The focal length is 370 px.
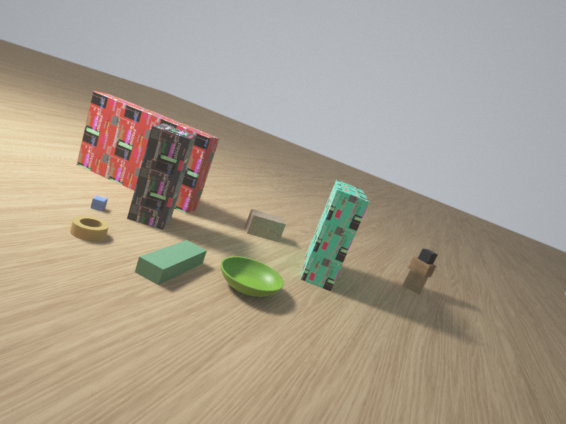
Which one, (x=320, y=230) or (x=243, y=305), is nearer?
(x=243, y=305)

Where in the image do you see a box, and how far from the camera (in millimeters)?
(160, 175), 656 millimeters

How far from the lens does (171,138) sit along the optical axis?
2.099ft

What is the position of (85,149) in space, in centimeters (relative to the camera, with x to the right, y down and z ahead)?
(-45.8, -14.6, 85.1)

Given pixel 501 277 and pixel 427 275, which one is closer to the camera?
pixel 427 275

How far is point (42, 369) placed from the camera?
312 millimetres

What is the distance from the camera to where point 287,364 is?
438 millimetres

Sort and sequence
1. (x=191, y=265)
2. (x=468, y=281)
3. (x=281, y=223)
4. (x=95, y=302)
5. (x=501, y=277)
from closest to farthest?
(x=95, y=302)
(x=191, y=265)
(x=281, y=223)
(x=468, y=281)
(x=501, y=277)

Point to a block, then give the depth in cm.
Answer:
(99, 203), 65.8 cm

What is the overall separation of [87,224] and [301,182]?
54.90 inches

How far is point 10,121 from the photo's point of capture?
1.019 metres

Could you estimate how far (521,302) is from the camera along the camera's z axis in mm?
1153

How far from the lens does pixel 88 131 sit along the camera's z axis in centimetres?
84.1

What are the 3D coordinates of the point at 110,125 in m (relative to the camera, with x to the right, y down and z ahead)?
(-0.390, -0.196, 0.825)

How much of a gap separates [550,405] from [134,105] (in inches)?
38.38

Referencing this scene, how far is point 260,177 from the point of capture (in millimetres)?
1616

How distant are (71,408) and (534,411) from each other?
612 mm

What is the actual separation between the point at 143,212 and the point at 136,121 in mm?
251

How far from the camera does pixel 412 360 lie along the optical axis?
0.556 metres
